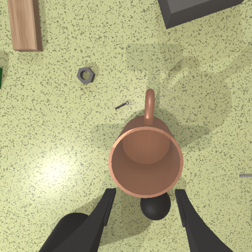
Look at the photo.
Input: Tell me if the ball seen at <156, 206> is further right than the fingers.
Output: Yep.
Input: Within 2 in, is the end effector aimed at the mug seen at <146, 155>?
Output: Yep.
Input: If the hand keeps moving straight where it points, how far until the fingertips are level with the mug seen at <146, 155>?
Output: 11.6 cm.
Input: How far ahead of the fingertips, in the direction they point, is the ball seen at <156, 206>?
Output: 7.6 cm.
